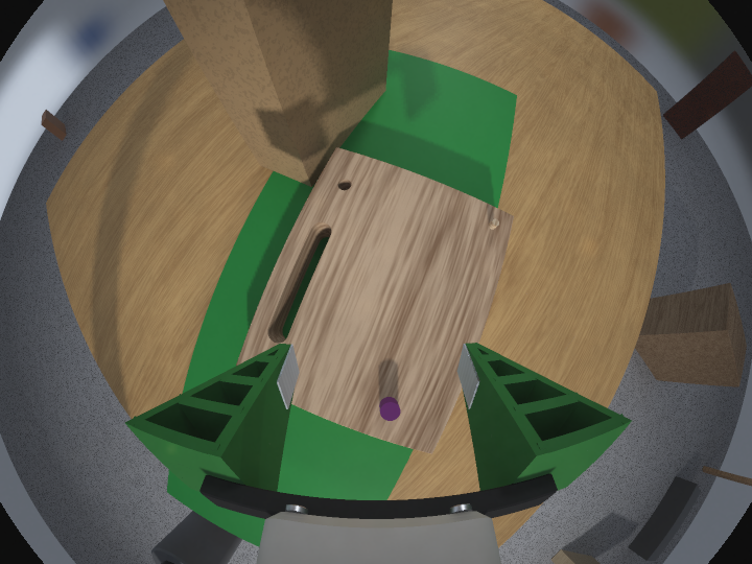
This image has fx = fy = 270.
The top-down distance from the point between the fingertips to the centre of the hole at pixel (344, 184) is 11.5 centimeters.
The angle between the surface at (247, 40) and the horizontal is 90 deg.
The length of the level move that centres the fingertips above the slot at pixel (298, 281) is 6.5 centimeters.
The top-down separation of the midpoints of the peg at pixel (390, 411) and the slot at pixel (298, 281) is 10.1 centimeters.
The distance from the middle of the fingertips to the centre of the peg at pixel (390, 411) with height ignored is 4.1 centimeters.
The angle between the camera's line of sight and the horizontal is 81 deg.
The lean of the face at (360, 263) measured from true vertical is 90 deg.
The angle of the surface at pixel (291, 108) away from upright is 0 deg.
